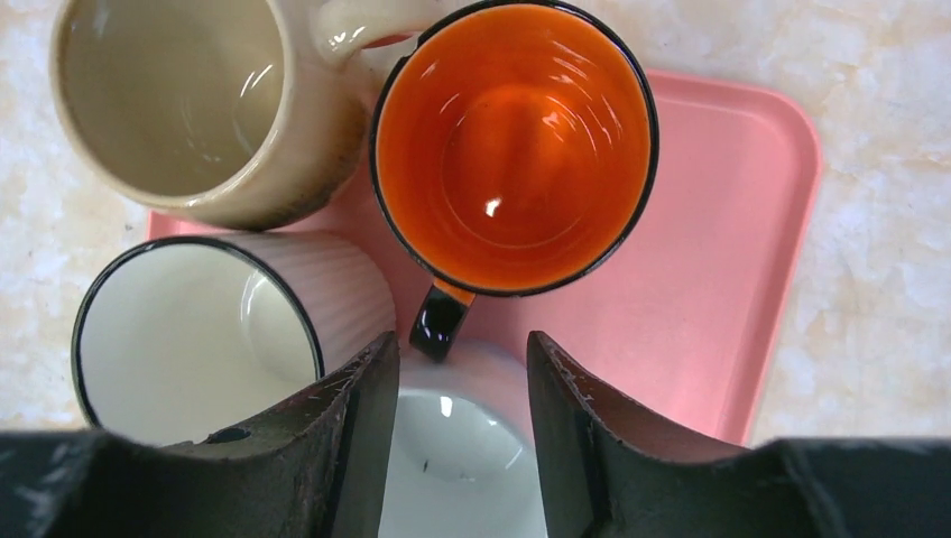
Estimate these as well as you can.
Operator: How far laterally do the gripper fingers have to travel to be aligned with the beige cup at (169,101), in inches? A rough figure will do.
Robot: The left-right offset of the beige cup at (169,101) with respect to the end effector is 5 inches to the left.
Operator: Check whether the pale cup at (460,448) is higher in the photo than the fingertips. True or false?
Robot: False.
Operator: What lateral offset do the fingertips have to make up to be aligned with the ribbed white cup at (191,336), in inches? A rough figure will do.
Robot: The arm's lateral step to align the jaws with the ribbed white cup at (191,336) is 5 inches to the left.
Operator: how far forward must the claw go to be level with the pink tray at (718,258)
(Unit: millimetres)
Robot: Measured along the approach axis, the fingertips are short of the pink tray at (718,258) by 69 millimetres.
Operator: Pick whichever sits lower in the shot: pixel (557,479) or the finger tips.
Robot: In the shot, pixel (557,479) appears lower than the finger tips.
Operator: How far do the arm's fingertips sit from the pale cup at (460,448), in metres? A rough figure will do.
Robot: The pale cup at (460,448) is located 0.12 metres from the end effector's fingertips.
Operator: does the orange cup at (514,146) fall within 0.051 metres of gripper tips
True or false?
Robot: False
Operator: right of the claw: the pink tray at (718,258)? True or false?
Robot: True
